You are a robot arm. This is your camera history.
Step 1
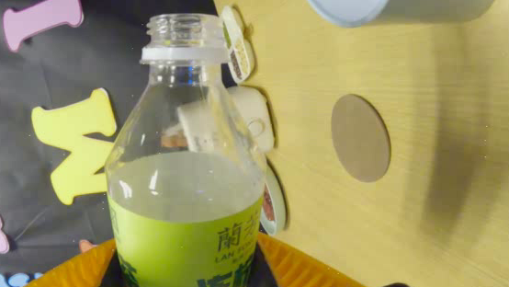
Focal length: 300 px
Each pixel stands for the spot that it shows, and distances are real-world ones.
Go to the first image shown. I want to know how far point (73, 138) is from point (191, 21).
Approx. 77.6 cm.
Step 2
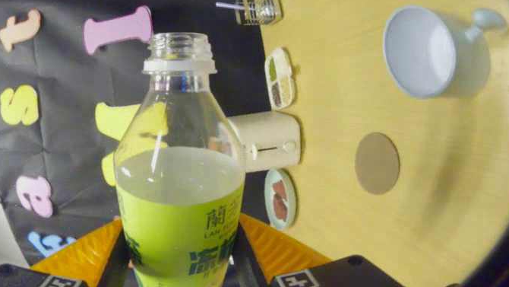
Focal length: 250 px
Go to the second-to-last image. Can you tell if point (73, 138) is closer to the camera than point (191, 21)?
No.
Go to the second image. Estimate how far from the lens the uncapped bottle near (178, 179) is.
Approx. 8.9 cm.
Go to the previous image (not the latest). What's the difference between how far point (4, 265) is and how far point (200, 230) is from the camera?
Approx. 66.3 cm.
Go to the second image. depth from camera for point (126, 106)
Approx. 72.0 cm.
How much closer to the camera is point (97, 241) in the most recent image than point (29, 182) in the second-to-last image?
61.0 cm.
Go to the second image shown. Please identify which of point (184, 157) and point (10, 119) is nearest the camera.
Point (184, 157).
